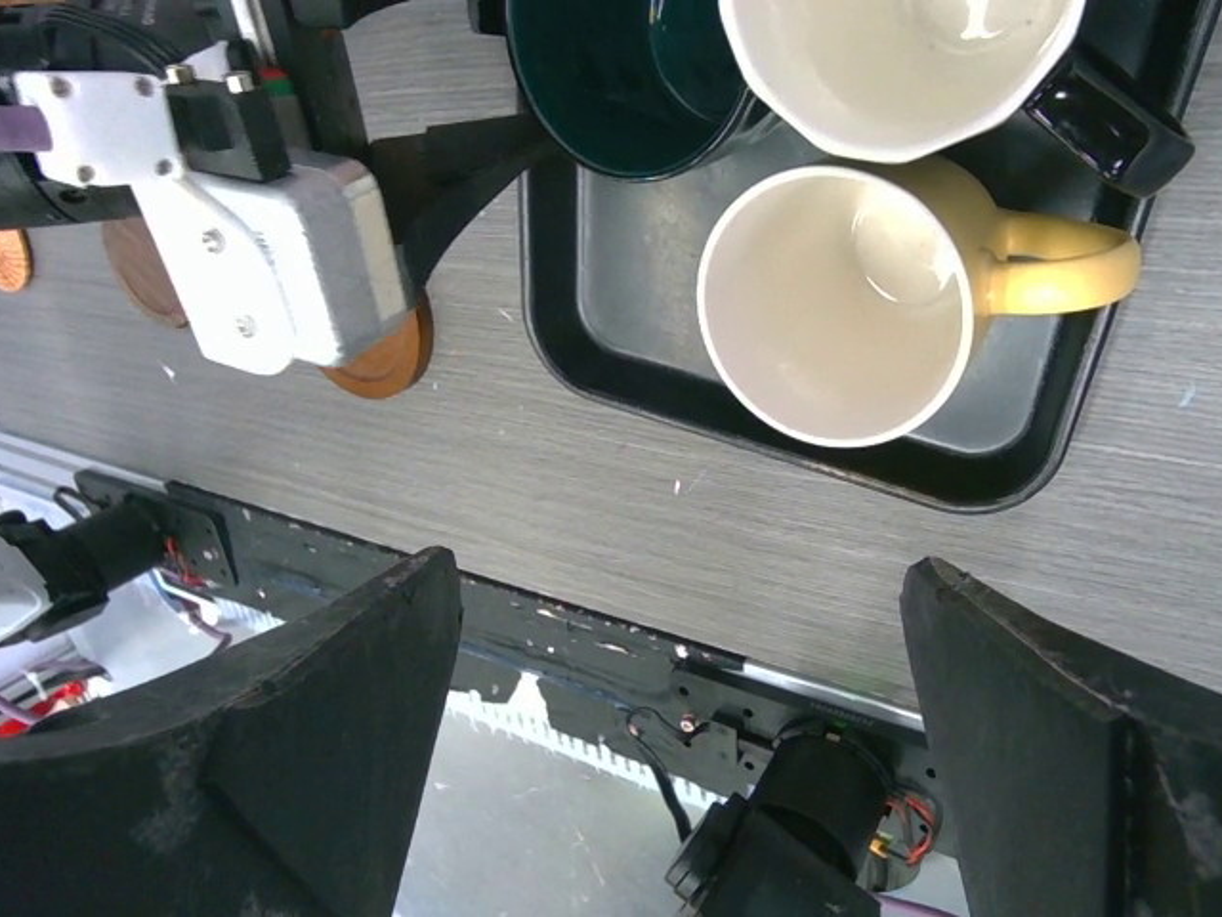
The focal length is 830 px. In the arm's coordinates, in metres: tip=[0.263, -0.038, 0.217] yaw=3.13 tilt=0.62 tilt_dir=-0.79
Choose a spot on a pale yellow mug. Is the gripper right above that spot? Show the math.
Pale yellow mug: pixel (865, 258)
Where the gripper would land: (898, 340)
Offset right in the picture ≈ -0.025 m
Offset up in the picture ≈ 0.017 m
Picture right, in the arm's axes = (cos(yaw), sin(yaw)) = (cos(3.13), sin(3.13)) = (-1.000, 0.012)
Picture up, in the arm's axes = (-sin(yaw), cos(yaw)) = (-0.012, -1.000)
Move = offset right × picture right + offset up × picture up = -0.025 × (-1.000, 0.012) + 0.017 × (-0.012, -1.000) = (0.025, -0.017) m
Goal = tip + move = (0.263, -0.038) + (0.025, -0.017) = (0.288, -0.055) m
Length of the move = √(0.025² + (-0.017)²) = 0.030 m
Lined up (within 0.02 m)? 0.030 ≥ 0.02, so no
